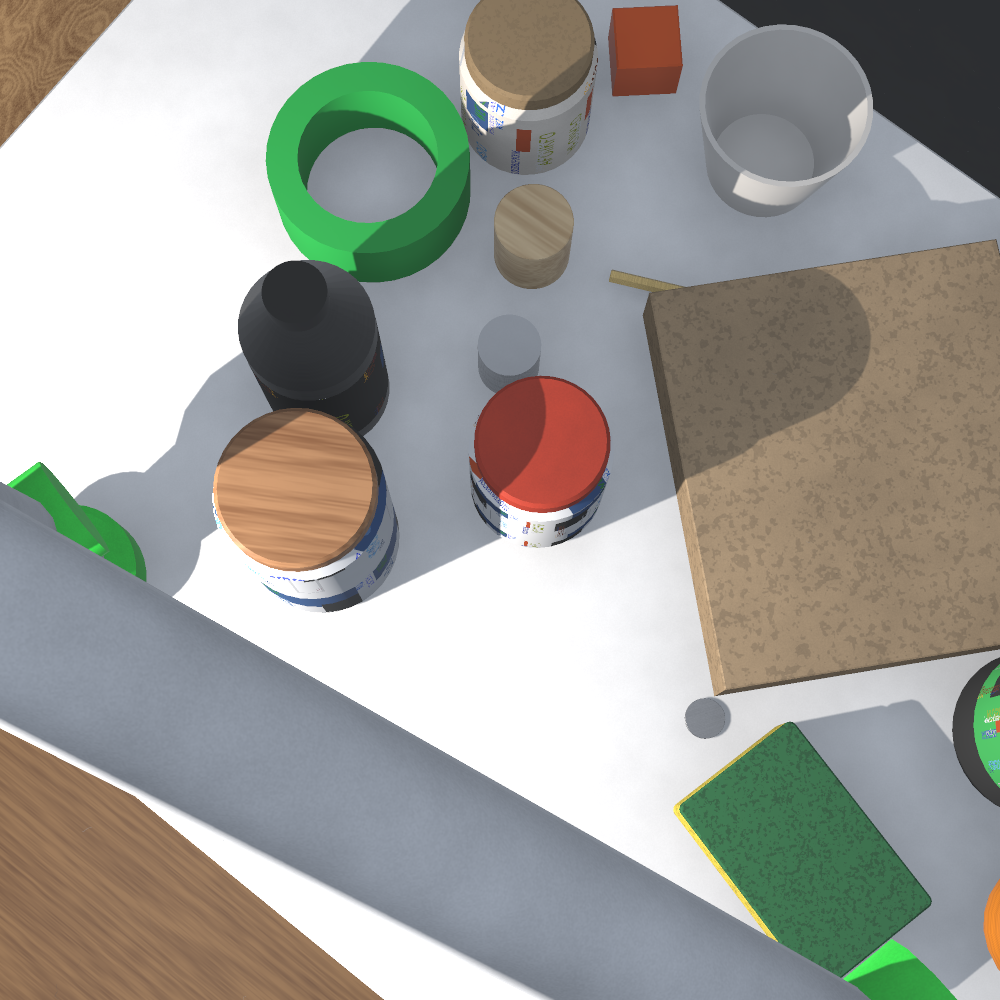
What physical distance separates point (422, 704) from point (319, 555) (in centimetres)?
15.7

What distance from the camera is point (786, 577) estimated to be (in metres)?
0.852

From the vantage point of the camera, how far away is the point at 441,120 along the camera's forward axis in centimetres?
89.3

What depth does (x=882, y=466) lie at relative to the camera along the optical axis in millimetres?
864

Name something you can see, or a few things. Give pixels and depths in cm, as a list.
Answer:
- bottle (315, 343): 77.2 cm
- jar (307, 509): 75.7 cm

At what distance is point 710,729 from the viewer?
875 millimetres

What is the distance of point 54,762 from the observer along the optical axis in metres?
1.669

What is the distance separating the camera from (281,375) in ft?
2.582

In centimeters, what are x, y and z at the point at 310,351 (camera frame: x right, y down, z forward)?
(-8.9, -7.0, 77.4)

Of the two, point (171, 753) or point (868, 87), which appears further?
point (868, 87)

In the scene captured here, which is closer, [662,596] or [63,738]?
[63,738]

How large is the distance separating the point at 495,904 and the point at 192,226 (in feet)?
2.058

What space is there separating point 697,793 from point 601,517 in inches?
6.28

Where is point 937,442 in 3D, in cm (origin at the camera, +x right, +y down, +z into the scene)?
(23.0, -3.0, 86.7)

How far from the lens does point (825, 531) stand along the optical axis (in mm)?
857

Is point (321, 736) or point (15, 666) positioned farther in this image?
point (321, 736)

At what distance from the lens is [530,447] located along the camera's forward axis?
801mm

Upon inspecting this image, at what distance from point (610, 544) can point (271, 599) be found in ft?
0.611
